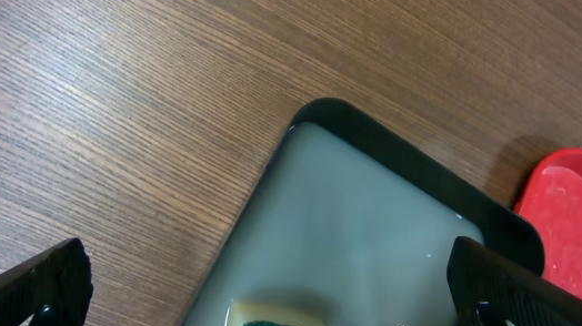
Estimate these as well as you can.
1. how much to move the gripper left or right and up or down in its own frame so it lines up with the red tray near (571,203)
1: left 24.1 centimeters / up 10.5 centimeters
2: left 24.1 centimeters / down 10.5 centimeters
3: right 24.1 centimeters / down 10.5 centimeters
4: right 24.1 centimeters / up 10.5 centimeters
3
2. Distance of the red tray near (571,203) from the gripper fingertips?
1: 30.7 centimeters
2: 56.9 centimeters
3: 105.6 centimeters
1
